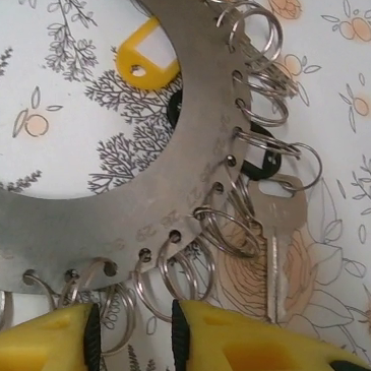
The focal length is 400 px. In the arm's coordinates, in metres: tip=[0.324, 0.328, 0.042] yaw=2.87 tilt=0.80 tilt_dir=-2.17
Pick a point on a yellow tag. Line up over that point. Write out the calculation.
Yellow tag: at (144, 58)
Going straight down, the gripper lands at: (107, 316)
Gap right in the picture ≈ 0.012 m
Gap up in the picture ≈ 0.087 m
Picture right, in the arm's axes = (cos(yaw), sin(yaw)) = (cos(2.87), sin(2.87)) = (-0.963, 0.268)
Picture up, in the arm's axes = (-sin(yaw), cos(yaw)) = (-0.268, -0.963)
Move = gap right · picture right + gap up · picture up = 0.012 · (-0.963, 0.268) + 0.087 · (-0.268, -0.963) = (-0.035, -0.081) m
Target = tip + move = (0.324, 0.328) + (-0.035, -0.081) = (0.289, 0.247) m
Distance to move = √((-0.035)² + (-0.081)²) = 0.088 m
Lined up already (within 0.02 m)? 0.088 ≥ 0.02, so no
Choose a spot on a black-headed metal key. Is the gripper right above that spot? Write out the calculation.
Black-headed metal key: at (277, 231)
Going straight down, the gripper lands at: (107, 316)
Gap right in the picture ≈ 0.063 m
Gap up in the picture ≈ 0.028 m
Picture right, in the arm's axes = (cos(yaw), sin(yaw)) = (cos(2.87), sin(2.87)) = (-0.963, 0.268)
Picture up, in the arm's axes = (-sin(yaw), cos(yaw)) = (-0.268, -0.963)
Move = gap right · picture right + gap up · picture up = 0.063 · (-0.963, 0.268) + 0.028 · (-0.268, -0.963) = (-0.068, -0.010) m
Target = tip + move = (0.324, 0.328) + (-0.068, -0.010) = (0.256, 0.318) m
Distance to move = √((-0.068)² + (-0.010)²) = 0.069 m
Lined up (within 0.02 m)? 0.069 ≥ 0.02, so no
